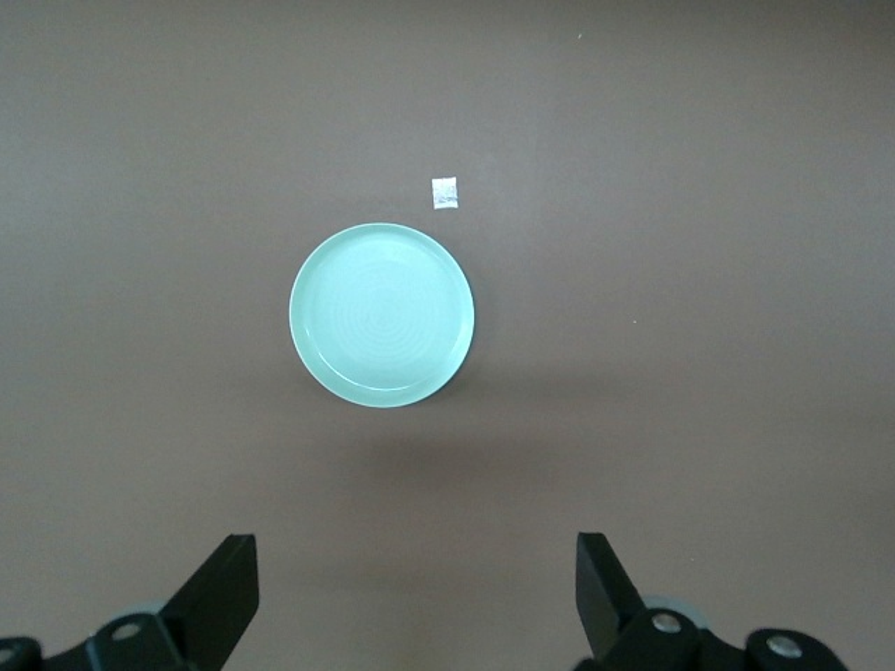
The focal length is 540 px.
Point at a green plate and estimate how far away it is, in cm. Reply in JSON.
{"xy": [381, 304], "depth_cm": 55.0}
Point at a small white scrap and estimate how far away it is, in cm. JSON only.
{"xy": [445, 185], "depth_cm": 53.4}
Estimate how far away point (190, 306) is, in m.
0.558
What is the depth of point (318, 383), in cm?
56.6
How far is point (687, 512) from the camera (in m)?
0.577
